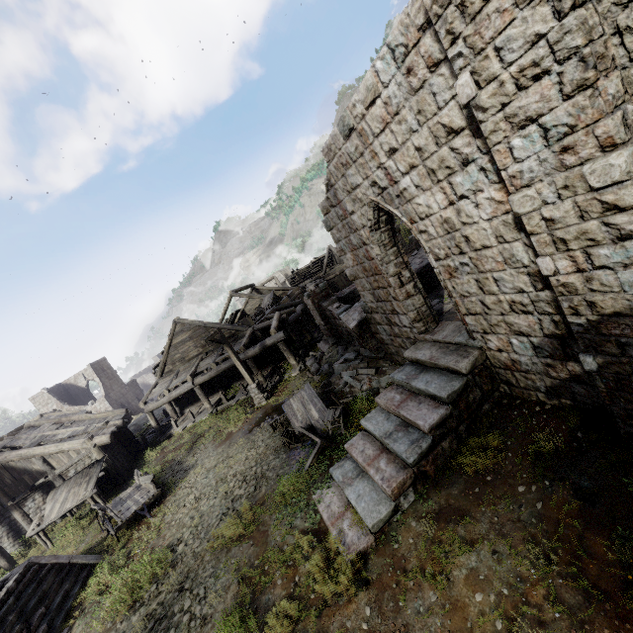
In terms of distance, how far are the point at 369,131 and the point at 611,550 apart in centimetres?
785

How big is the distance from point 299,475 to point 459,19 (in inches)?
411

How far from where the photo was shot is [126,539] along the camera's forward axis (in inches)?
465

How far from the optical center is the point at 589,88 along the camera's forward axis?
122 inches

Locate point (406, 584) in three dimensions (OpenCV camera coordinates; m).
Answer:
(1.61, 4.74, 5.61)

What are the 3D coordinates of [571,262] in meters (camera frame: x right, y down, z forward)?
(3.37, -0.71, 4.19)

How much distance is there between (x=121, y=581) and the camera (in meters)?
9.16

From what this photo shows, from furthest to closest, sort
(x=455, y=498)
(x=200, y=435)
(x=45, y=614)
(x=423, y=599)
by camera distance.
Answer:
1. (x=200, y=435)
2. (x=45, y=614)
3. (x=455, y=498)
4. (x=423, y=599)

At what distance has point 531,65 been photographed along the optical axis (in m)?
3.38

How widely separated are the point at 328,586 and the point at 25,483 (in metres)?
20.2

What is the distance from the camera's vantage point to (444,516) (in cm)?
606

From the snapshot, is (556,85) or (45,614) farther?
(45,614)

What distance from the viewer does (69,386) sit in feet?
129

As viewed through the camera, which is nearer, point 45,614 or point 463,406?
point 463,406

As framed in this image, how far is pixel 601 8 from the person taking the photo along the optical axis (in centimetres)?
299

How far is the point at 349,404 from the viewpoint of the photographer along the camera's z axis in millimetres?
11422

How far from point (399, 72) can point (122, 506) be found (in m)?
17.4

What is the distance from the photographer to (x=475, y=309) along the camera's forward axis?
6.83 meters

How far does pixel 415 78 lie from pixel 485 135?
1.69m

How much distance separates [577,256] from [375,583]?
6.47 metres

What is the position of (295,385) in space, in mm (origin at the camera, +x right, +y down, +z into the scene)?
(-1159, 3746, 17250)

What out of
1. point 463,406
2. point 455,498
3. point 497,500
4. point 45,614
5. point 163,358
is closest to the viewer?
point 497,500

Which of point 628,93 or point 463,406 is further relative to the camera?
point 463,406
